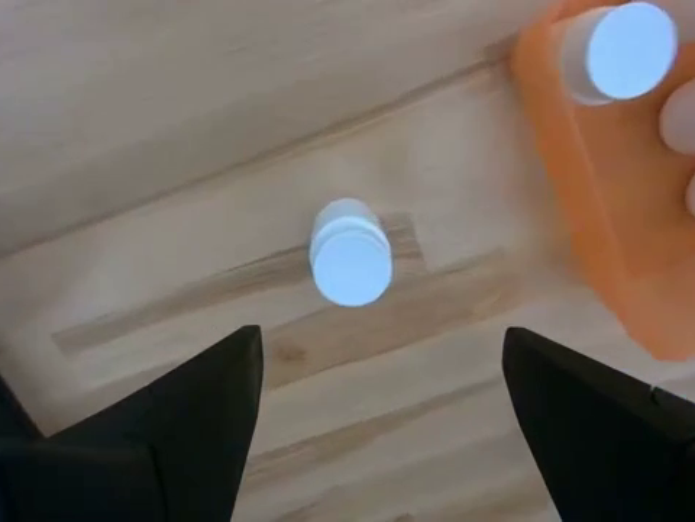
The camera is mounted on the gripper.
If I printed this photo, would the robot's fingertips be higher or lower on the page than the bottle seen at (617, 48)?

lower

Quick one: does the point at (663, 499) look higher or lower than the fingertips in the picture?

lower

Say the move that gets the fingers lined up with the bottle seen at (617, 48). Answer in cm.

9.8 right; 7.4 up

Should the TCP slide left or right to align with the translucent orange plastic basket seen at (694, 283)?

right

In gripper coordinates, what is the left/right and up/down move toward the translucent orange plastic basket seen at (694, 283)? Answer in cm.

21.6 right; 5.7 down

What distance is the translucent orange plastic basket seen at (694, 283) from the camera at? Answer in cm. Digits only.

29.9

